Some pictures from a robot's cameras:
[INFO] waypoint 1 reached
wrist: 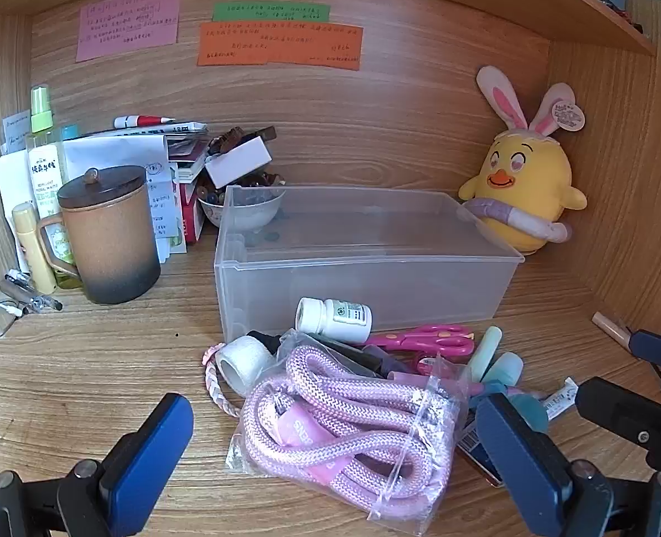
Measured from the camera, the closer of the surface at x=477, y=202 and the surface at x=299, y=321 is the surface at x=299, y=321.
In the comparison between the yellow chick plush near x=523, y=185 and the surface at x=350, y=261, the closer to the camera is the surface at x=350, y=261.
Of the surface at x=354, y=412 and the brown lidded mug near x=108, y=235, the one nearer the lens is the surface at x=354, y=412.
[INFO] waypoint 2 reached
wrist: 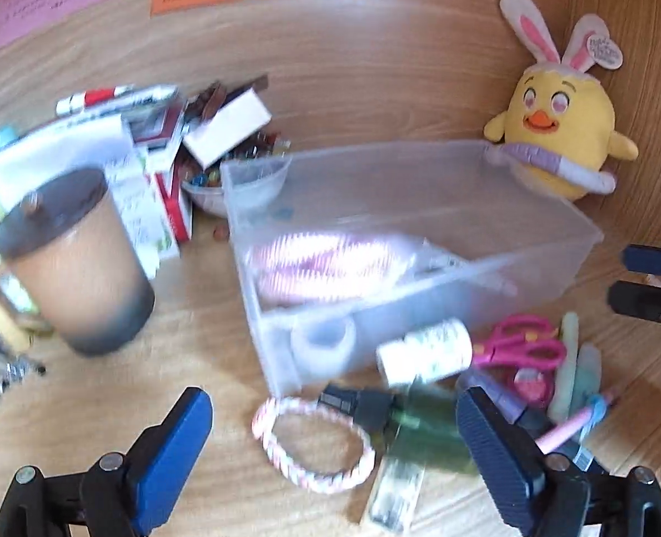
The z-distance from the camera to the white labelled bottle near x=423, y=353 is 0.171 m.
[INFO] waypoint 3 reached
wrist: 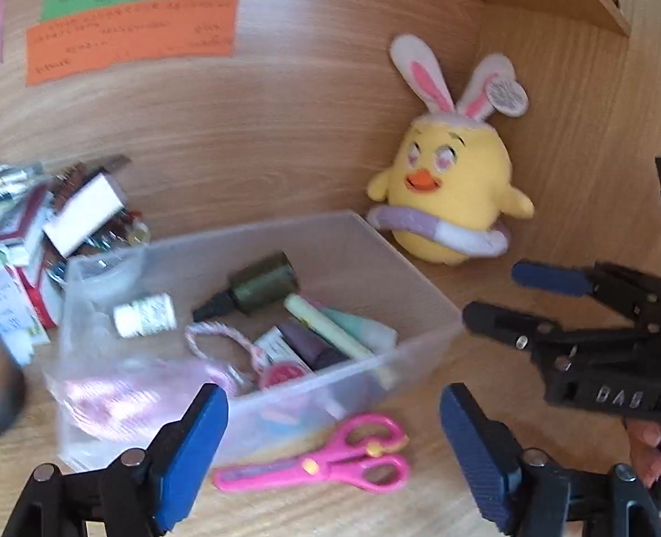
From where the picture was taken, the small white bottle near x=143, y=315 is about 0.242 m away.
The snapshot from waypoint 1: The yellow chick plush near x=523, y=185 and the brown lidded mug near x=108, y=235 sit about 0.466 m from each other.
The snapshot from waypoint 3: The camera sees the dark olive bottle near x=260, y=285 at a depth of 0.276 m.
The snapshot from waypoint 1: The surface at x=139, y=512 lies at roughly 0.060 m from the camera.
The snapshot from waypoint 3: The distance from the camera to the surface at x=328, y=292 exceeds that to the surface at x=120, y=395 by 0.222 m.
